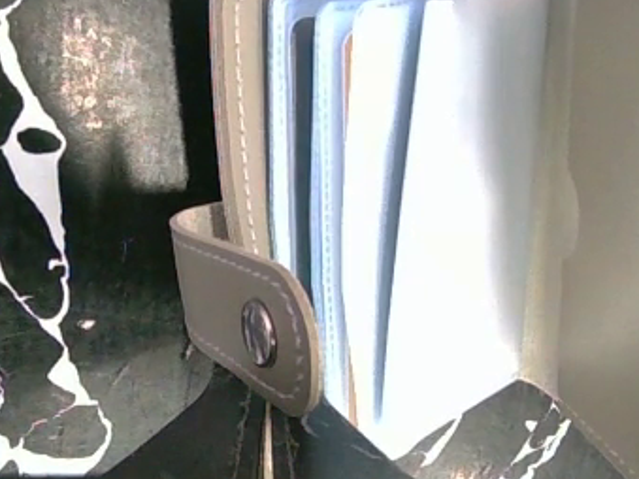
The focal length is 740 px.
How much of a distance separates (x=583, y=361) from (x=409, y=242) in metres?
0.048

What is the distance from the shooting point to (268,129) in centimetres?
12.7

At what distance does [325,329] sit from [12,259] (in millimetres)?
60

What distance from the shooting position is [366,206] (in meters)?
0.136

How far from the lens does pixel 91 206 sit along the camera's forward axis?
0.448ft

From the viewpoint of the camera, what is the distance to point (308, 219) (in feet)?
0.437

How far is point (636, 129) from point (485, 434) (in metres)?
0.106

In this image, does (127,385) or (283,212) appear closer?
(283,212)

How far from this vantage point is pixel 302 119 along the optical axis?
0.419ft

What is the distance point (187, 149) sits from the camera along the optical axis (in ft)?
0.466

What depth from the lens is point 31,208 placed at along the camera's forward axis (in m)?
0.131

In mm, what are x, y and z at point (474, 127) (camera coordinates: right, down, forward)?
(30, -22, 144)

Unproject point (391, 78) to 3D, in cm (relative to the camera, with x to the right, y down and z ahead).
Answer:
(1.2, -2.8, 13.1)

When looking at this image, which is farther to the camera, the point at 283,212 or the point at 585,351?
the point at 585,351

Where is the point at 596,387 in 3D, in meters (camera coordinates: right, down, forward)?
(0.058, 0.031, 0.156)

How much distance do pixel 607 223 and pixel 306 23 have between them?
0.070m

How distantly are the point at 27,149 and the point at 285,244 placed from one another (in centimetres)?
4.9

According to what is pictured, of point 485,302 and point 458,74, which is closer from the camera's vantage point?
point 458,74

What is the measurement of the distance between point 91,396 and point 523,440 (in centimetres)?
13.1

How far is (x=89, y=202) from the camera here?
0.136 meters

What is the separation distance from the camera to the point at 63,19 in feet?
0.408
